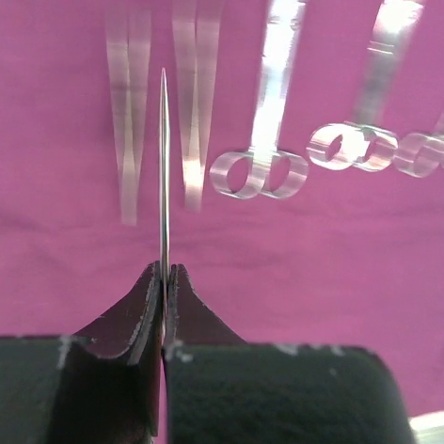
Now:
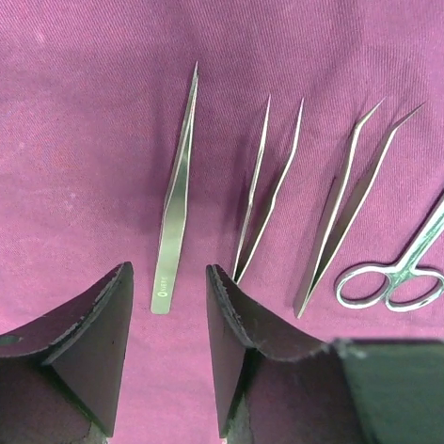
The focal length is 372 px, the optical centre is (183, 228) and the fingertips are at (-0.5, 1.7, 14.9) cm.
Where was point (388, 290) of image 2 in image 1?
[261, 177]
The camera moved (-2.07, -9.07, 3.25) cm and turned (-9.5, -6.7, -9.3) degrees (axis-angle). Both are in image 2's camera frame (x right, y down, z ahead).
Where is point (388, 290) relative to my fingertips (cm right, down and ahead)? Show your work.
Same point in image 1: (261, 177)
Lens distortion: small
Corrected for the turn = (261, 177) rotated by (9.5, 6.7, 9.3) degrees = (324, 128)
Parallax in y = 128 - 290 = -162 px
Pixels from centre = 128 - 228 = -100 px
Depth = (focal length * move down - pixels from centre * move ahead) / parallax = (372 * (-9.07) - (-100) * 3.25) / (-162) = (-3374.04 - (-325)) / (-162) = -3049.04 / (-162) = 18.8 cm
Right of the camera ≈ 10.5 cm
Down from the camera ≈ 3.2 cm
Offset = (right, down, depth) - fingertips = (10.5, 3.2, 18.8) - (-0.5, 1.7, 14.9) = (11.0, 1.5, 3.9) cm
Between the fingers? no
